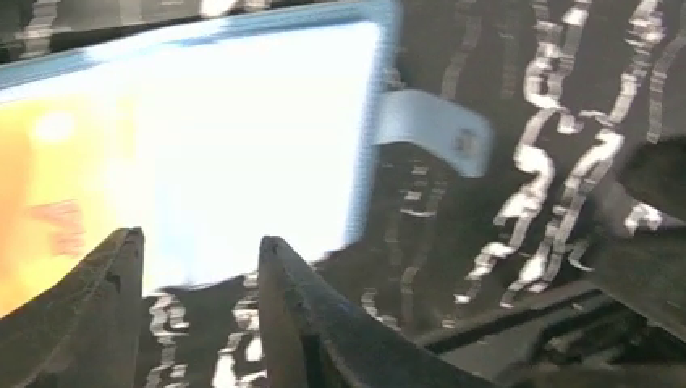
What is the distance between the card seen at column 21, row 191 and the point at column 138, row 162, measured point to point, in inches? Around 1.4 inches.
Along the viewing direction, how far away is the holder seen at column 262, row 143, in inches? 8.9 inches or so.
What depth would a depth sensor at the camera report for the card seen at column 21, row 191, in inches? It's roughly 7.3 inches from the lens.
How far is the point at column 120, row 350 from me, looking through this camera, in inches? That's 4.0 inches.
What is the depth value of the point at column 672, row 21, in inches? Looks like 12.8 inches.
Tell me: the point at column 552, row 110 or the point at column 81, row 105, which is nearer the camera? The point at column 81, row 105, I think.
